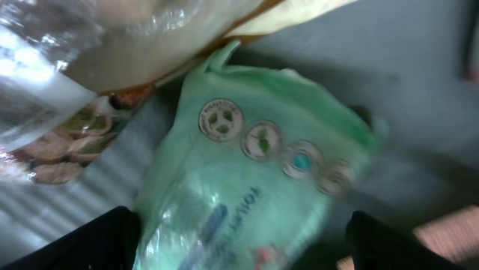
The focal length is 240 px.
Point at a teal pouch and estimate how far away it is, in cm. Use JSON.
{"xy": [266, 148], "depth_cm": 8.0}
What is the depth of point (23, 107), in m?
0.066
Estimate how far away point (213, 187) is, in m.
0.079
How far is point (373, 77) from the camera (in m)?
0.084
